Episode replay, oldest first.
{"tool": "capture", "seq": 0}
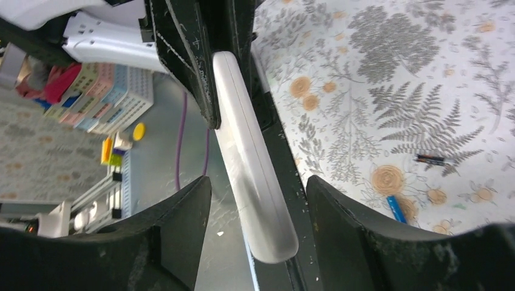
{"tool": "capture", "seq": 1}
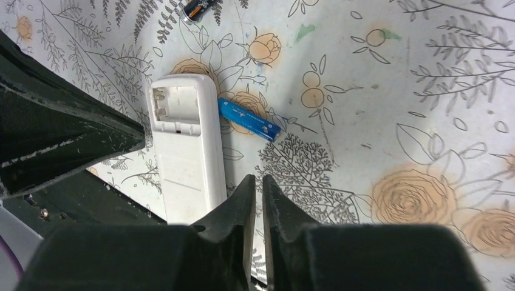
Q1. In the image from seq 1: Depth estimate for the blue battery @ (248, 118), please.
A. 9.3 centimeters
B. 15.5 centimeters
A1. B

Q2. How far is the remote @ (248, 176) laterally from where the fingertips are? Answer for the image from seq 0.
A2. left 0.5 centimeters

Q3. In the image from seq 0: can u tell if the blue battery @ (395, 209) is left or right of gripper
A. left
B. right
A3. B

